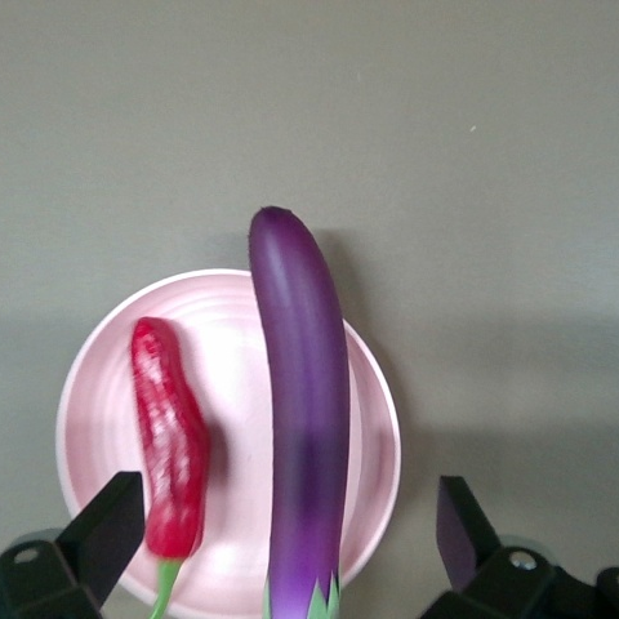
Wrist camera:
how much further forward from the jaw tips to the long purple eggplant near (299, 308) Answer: 6.1 centimetres.
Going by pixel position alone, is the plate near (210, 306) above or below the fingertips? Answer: Above.
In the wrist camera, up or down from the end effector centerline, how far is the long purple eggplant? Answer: Up 6.0 centimetres.
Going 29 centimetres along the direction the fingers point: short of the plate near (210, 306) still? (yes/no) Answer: No.
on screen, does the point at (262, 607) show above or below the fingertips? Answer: Below.
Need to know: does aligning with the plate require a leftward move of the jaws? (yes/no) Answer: Yes.
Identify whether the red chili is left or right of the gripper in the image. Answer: Left.
